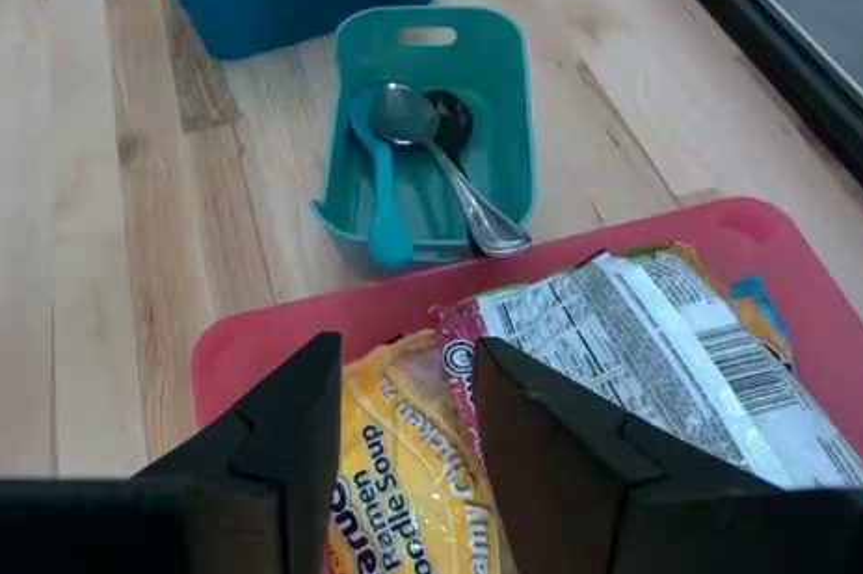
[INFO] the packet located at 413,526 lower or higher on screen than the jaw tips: Lower.
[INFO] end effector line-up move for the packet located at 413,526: 1 cm to the right; 12 cm down.
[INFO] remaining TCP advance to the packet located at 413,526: 8 cm.
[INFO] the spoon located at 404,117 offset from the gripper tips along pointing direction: 27 cm.
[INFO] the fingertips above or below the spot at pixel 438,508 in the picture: Above.
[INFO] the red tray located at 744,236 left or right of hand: Right.
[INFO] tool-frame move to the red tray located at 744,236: 16 cm to the right; 3 cm down; 15 cm forward.
